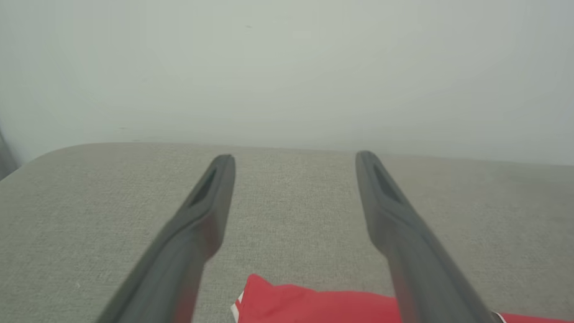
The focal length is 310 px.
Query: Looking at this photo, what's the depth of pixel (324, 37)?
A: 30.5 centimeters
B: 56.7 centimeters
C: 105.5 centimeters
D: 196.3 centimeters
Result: B
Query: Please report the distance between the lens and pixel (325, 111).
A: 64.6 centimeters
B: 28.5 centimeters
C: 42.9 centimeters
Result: A
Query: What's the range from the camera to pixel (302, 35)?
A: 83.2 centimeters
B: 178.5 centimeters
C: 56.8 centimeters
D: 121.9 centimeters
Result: C
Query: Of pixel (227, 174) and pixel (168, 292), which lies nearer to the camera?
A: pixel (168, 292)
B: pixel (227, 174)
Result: A
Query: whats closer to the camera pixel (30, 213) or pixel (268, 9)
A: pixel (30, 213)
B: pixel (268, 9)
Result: A
